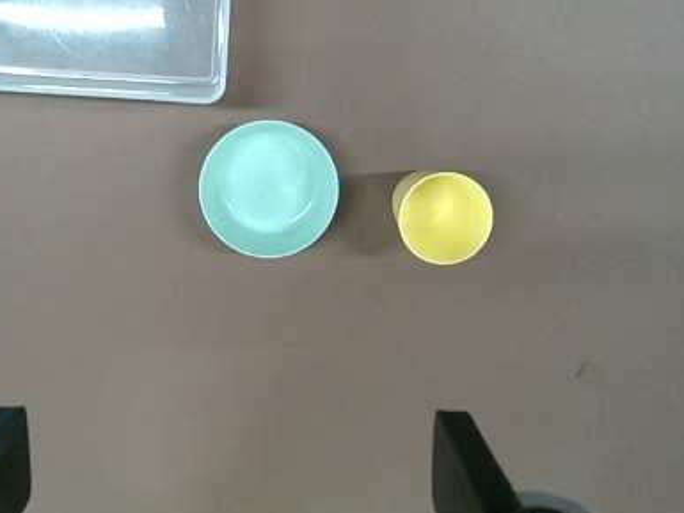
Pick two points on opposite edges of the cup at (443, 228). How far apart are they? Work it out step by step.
True size ≈ 7.7 cm
Endpoints: (443, 173), (443, 265)
Apparent size = 265 - 173 = 92 px
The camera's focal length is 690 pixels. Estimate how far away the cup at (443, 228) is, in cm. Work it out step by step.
Distance = focal length · true size / apparent size = 690 · 7.7 / 92 = 57.8 cm
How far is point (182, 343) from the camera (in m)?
0.658
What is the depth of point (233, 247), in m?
0.606
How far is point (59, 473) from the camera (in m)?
0.678
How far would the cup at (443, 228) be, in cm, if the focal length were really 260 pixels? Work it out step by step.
Distance = focal length · true size / apparent size = 260 · 7.7 / 92 = 21.8 cm
